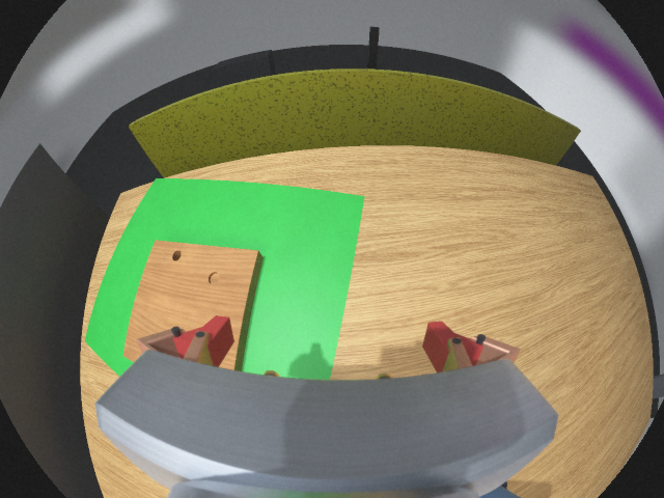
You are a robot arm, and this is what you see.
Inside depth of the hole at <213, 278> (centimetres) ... 0.5
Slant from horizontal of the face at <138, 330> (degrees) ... 0
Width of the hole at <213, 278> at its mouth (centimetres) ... 1.9
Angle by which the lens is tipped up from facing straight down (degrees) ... 27
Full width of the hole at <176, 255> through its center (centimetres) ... 1.9
